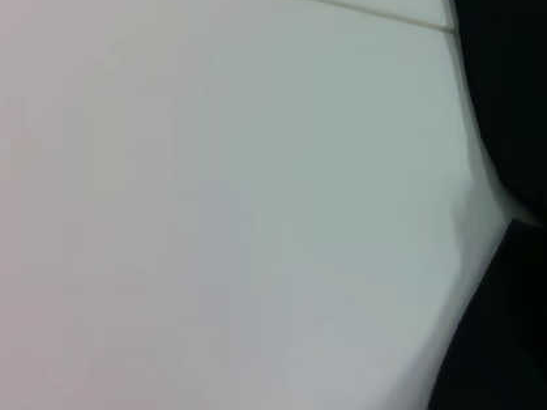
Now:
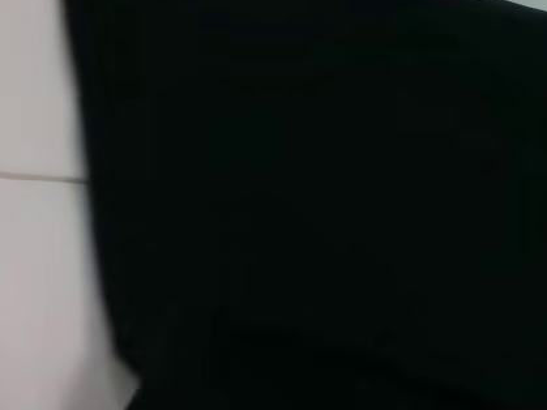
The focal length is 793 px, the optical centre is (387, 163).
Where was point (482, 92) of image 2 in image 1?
out of view
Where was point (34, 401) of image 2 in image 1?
[430, 212]
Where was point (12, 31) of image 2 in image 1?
out of view
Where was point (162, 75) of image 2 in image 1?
out of view
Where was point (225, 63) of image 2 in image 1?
out of view
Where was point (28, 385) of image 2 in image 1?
[423, 198]
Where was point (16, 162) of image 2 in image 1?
[397, 7]
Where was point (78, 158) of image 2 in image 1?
[448, 9]
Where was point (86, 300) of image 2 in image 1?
[466, 136]
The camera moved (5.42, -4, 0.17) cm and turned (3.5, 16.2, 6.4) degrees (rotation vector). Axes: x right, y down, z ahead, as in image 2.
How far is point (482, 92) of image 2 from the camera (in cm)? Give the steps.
Same point in image 1: out of view, so can't triangulate
Estimated depth ≈ 54.2 cm
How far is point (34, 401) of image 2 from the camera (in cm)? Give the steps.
Same point in image 1: (430, 212)
Lens distortion: small
Without the rotation = (430, 212) rotated by (-3.5, -16.2, -6.4) degrees = (211, 270)
Shift in x = 211 − 34 = 177 px
Pixels from centre = 211 − 387 = -176 px
Depth = (focal length × move right − pixels from centre × move ahead) / shift = (793 × 5.42 − (-176) × 0.17) / 177 = (4298.06 − (-29.92)) / 177 = 4327.98 / 177 = 24.5 cm
